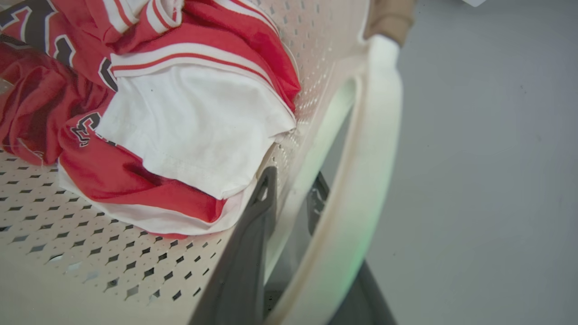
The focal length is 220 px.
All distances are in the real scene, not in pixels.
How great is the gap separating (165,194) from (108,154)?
0.214 feet

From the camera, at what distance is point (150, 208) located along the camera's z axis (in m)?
0.21

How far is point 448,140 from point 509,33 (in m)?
0.24

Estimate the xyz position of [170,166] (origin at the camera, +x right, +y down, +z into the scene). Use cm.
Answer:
(-10.3, 0.7, 19.7)

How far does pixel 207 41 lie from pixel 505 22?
533mm

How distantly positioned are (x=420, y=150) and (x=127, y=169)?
16.43 inches

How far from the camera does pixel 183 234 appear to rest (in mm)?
204

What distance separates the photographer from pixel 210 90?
7.52 inches

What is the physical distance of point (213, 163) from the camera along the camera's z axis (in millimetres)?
202

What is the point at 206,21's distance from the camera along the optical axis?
0.662ft

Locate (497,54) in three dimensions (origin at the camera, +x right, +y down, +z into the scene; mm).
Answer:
(383, -190, 391)

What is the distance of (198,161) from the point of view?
200 millimetres

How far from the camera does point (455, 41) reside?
0.39m

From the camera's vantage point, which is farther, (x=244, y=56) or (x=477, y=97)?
(x=477, y=97)

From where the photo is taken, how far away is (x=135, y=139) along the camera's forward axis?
197 millimetres

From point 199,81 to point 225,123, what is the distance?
4.0cm

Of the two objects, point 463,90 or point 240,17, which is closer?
point 240,17

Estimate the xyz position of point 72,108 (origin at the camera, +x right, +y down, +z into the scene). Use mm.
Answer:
(-211, -50, 213)

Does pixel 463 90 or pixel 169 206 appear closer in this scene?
pixel 169 206

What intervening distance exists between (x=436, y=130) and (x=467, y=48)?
16.1cm

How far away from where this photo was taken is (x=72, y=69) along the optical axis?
208mm
